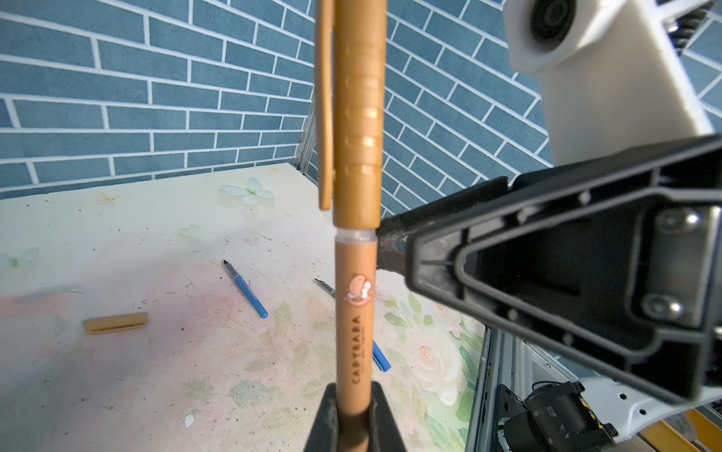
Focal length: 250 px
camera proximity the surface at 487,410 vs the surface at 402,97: The surface at 487,410
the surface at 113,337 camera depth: 298 mm
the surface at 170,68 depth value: 418 mm
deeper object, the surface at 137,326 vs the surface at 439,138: The surface at 439,138
